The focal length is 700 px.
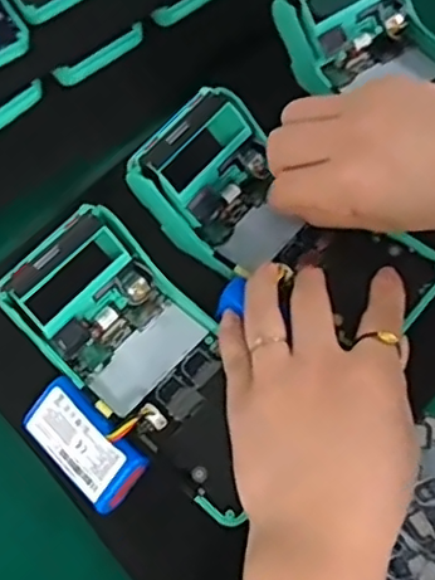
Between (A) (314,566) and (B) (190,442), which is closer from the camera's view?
(A) (314,566)

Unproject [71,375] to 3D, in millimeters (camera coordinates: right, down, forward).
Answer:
(-78, 45, 367)

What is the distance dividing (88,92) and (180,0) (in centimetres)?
9.8

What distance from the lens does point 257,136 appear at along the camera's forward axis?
1.341 ft

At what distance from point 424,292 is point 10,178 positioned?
297 millimetres

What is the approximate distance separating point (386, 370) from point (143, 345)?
13.2cm

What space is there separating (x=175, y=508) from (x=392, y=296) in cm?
15.3

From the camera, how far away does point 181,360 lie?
38.0cm

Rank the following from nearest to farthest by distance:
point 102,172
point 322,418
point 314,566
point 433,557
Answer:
point 314,566, point 322,418, point 433,557, point 102,172

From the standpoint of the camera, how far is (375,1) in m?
0.447

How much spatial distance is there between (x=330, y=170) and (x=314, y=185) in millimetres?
13

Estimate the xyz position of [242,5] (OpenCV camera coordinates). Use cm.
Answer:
(1.8, -21.8, 54.1)

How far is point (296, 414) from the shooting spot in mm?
307

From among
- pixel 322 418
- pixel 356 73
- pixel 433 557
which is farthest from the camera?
pixel 356 73

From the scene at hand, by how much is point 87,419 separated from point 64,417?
14mm

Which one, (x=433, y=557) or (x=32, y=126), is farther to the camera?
(x=32, y=126)

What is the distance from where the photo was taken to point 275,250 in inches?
16.00

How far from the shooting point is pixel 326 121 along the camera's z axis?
1.142ft

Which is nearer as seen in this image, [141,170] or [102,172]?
[141,170]

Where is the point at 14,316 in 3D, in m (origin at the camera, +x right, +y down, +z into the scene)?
(-0.106, 0.014, 0.359)

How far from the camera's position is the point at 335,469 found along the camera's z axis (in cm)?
29.4

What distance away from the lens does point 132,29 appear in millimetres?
509

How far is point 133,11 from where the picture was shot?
1.648 ft
